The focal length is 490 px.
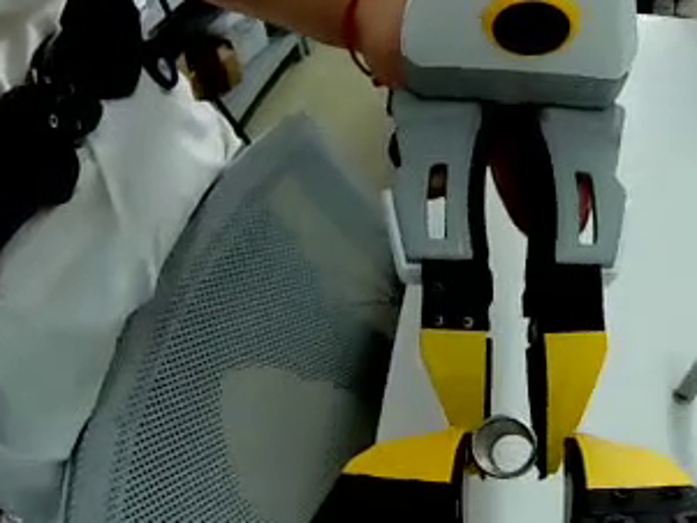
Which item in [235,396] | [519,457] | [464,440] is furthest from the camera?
[235,396]

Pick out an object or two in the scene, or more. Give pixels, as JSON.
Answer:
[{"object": "grey mesh chair", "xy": [230, 378]}]

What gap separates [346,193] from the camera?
1.275 feet

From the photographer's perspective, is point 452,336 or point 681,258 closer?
point 452,336

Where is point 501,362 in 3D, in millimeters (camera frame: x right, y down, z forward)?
(107, 75, 338)

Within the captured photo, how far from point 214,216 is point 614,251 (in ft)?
0.835

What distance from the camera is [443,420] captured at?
32.5 centimetres

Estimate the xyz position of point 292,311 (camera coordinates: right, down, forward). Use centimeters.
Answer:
(-4.1, 3.6, 35.6)

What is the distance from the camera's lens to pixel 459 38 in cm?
13.2

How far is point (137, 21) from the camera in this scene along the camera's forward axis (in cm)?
24.1

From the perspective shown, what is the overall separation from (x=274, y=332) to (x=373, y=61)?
0.200 metres

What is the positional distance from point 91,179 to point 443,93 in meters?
0.159

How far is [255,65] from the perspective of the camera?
6.354 ft

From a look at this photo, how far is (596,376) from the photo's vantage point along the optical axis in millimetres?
132

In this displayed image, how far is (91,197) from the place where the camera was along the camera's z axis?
20.2 cm

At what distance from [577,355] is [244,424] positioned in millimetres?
238

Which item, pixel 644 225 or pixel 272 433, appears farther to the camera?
pixel 644 225

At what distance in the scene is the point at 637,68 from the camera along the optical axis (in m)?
0.505
